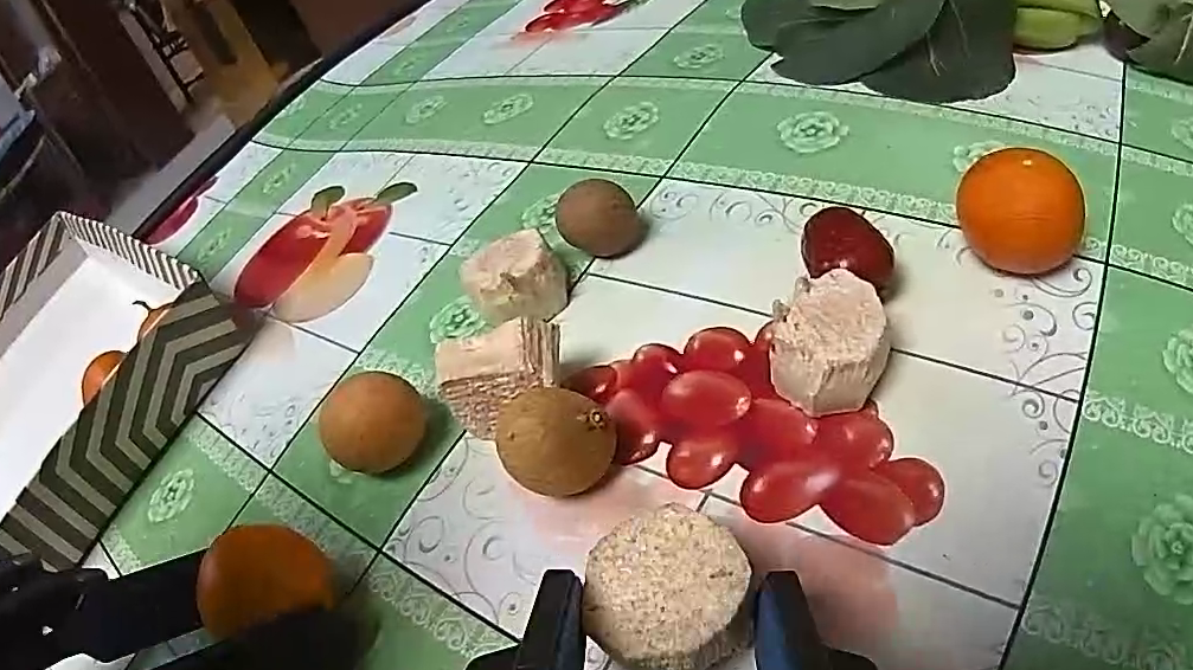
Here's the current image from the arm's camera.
> If you guide a person facing the camera toward the orange at x=1015, y=201 by clock directions, with 12 straight ahead, is it closer to 9 o'clock or 3 o'clock?
9 o'clock
> If the orange at x=1015, y=201 were shoved straight toward the small brown fruit at x=601, y=223, which way would it slide in the camera's view, right or left?
left
